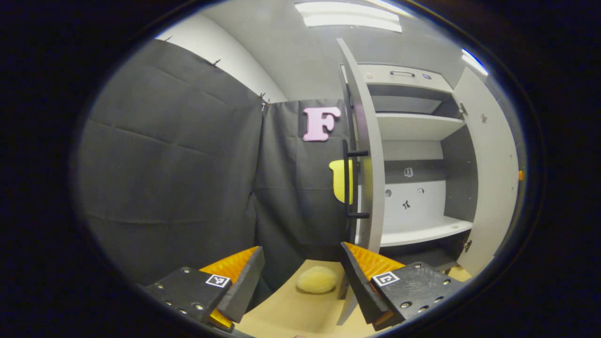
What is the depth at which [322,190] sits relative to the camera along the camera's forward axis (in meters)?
0.936

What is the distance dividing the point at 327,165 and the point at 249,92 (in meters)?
0.908

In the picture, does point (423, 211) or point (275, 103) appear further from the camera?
point (275, 103)

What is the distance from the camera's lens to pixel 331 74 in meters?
2.108

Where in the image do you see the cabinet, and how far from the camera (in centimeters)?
(413, 126), 44.9 centimeters

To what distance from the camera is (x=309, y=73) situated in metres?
2.141

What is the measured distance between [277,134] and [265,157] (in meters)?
0.226

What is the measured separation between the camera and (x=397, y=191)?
59.7 cm

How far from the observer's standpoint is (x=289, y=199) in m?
0.967

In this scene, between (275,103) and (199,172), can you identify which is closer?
(199,172)

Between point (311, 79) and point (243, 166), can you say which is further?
point (311, 79)

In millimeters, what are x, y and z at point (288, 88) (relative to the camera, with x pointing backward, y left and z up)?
(-2629, 232, 1916)

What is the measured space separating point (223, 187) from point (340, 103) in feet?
3.611

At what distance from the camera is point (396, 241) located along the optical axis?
35.4 centimetres

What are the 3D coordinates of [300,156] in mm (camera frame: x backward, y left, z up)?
(-1025, -3, 115)

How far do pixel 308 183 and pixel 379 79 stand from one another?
77.8cm

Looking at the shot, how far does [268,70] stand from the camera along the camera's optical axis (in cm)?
209.0

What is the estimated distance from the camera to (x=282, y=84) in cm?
250.0
